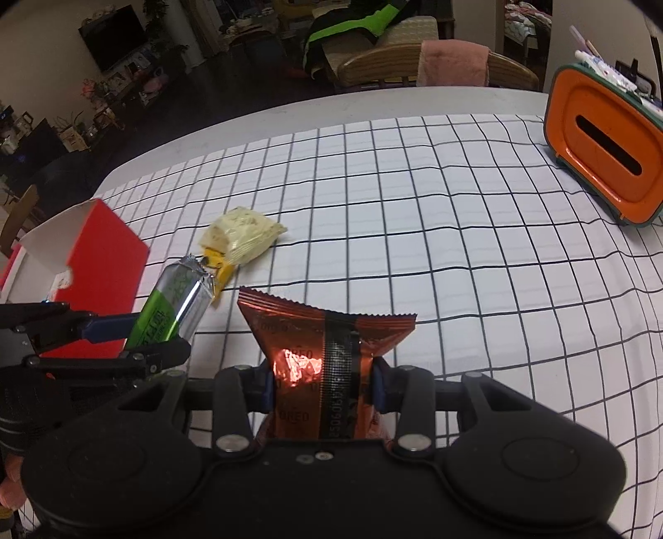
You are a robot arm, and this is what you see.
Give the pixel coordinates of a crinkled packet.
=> (319, 344)
